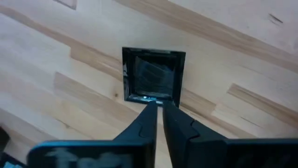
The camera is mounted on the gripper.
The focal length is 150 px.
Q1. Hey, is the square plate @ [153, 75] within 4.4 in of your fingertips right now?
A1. yep

